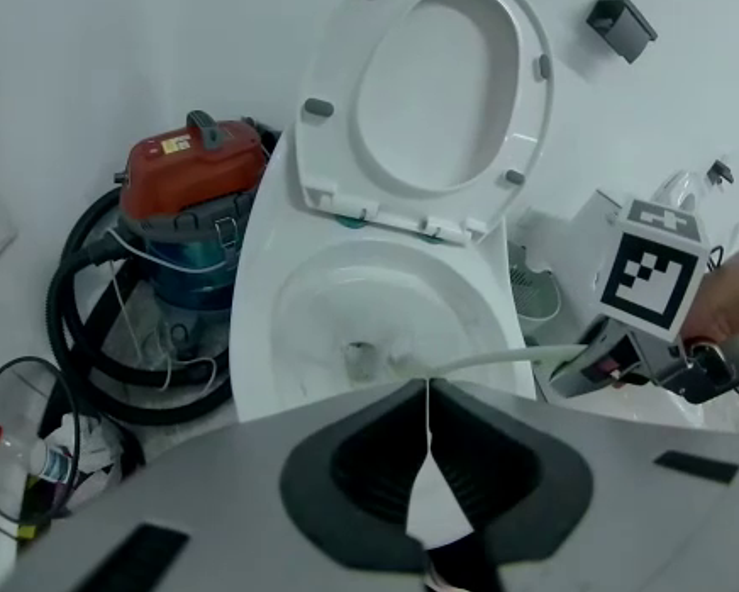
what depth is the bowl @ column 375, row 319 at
0.506 m or so.
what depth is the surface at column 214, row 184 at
0.409 m or so.
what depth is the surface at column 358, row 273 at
0.439 m or so.
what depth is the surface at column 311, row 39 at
0.447 m or so.
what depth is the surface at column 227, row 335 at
0.624 m or so.
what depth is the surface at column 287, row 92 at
0.550 m or so.
